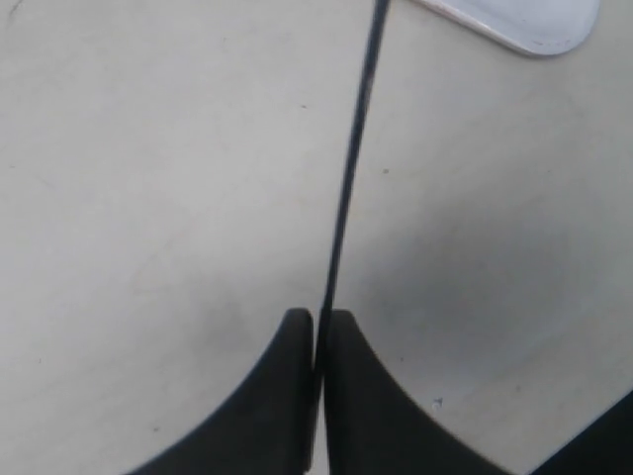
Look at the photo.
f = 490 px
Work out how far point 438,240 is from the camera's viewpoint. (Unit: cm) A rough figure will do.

I'd estimate 19 centimetres.

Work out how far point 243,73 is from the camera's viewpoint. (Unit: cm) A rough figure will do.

I'd estimate 16 centimetres.

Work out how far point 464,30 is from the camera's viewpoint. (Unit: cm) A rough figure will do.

I'd estimate 19 centimetres.

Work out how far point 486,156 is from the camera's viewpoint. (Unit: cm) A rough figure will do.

I'd estimate 19 centimetres.

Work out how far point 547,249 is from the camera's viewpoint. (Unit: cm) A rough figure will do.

I'd estimate 20 centimetres.

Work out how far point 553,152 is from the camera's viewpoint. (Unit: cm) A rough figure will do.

I'd estimate 20 centimetres.

